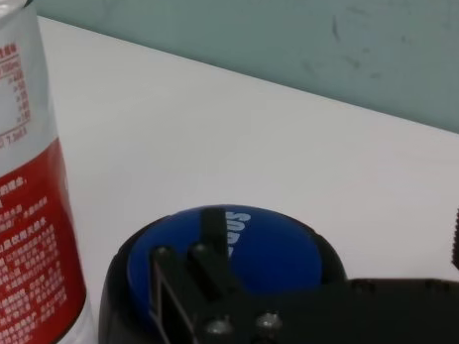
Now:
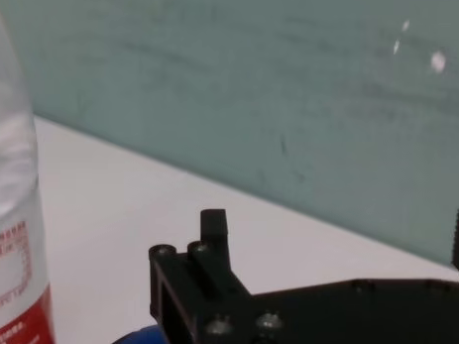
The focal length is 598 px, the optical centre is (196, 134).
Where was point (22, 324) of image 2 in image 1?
[22, 180]
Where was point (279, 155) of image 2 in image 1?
[327, 43]
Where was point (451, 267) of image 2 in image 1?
out of view
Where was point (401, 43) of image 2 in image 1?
out of view
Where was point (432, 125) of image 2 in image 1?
out of view
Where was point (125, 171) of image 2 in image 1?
[154, 71]
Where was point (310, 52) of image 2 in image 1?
out of view
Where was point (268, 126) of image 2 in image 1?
[315, 10]
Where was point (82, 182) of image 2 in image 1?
[108, 83]
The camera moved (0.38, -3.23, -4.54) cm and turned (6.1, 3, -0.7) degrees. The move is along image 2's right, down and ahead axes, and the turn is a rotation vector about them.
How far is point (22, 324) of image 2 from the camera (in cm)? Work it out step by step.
Same point in image 1: (22, 180)
Lens distortion: small
Corrected for the turn = (22, 180) rotated by (-6.1, -3, 0.7) degrees = (-16, 244)
Parallax in y = 244 - 324 = -80 px
Pixels from centre = 244 - 134 = 110 px
Depth = (focal length * move down - pixels from centre * move ahead) / parallax = (598 * (-3.23) - 110 * (-4.54)) / (-80) = (-1931.54 - (-499.4)) / (-80) = -1432.14 / (-80) = 17.9 cm
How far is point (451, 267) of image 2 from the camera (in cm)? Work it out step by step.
Same point in image 1: out of view, so can't triangulate
Estimated depth: about 37.4 cm
